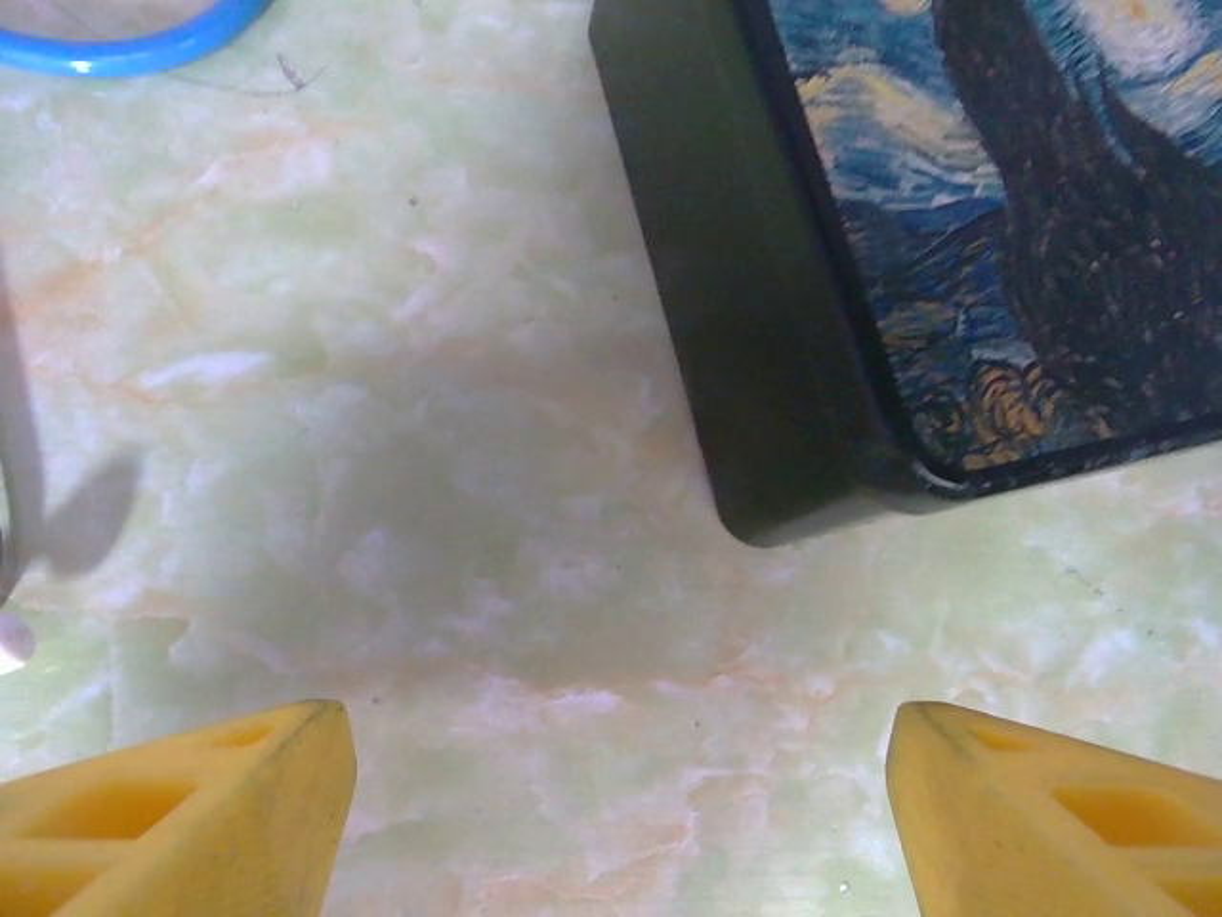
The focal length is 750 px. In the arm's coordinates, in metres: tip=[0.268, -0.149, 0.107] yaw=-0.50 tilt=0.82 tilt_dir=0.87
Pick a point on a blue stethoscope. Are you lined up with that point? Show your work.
Blue stethoscope: at (167, 48)
Where the gripper would land if lowered straight down: (538, 683)
Error right in the image ≈ -0.106 m
Error up in the image ≈ 0.157 m
Image right, in the arm's axes = (cos(yaw), sin(yaw)) = (cos(-0.50), sin(-0.50)) = (0.878, -0.479)
Image up, in the arm's axes = (-sin(yaw), cos(yaw)) = (0.479, 0.878)
Move = error right · image right + error up · image up = -0.106 · (0.878, -0.479) + 0.157 · (0.479, 0.878) = (-0.018, 0.189) m
Goal = tip + move = (0.268, -0.149) + (-0.018, 0.189) = (0.250, 0.040) m
Length of the move = √((-0.018)² + 0.189²) = 0.190 m
Lined up (within 0.02 m)? 0.190 ≥ 0.02, so no
